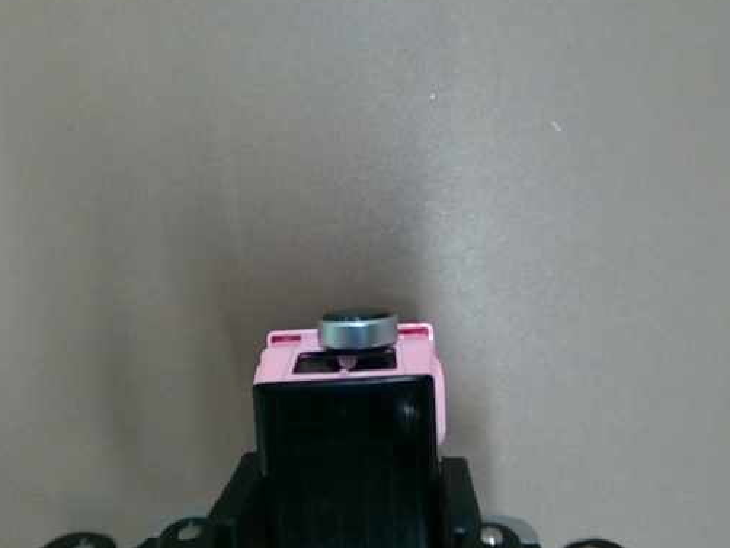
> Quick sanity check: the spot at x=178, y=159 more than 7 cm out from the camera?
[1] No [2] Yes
2
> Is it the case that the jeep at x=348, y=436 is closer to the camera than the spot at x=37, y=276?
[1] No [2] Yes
2
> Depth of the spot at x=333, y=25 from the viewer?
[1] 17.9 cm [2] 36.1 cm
1
